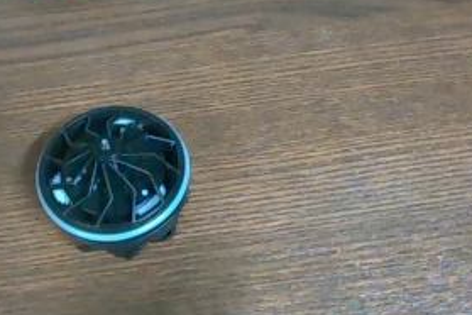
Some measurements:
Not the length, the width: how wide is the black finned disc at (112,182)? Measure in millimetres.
52 mm
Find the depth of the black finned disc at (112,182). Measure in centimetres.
18.4 cm
